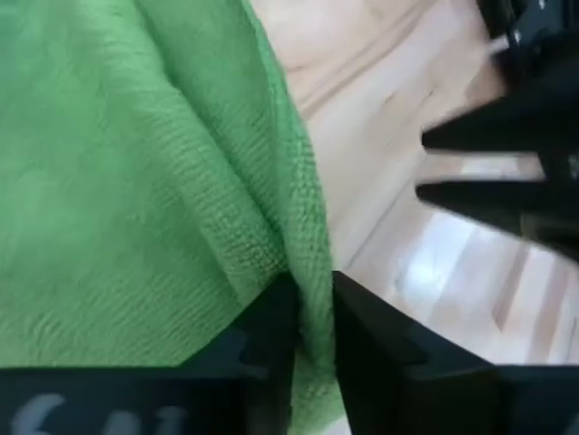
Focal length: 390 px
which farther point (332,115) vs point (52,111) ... Point (332,115).
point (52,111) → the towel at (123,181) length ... 30 mm.
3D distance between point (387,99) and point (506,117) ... 143 mm.
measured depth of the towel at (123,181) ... 124 mm.
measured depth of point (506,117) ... 130 mm.
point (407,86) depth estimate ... 282 mm.
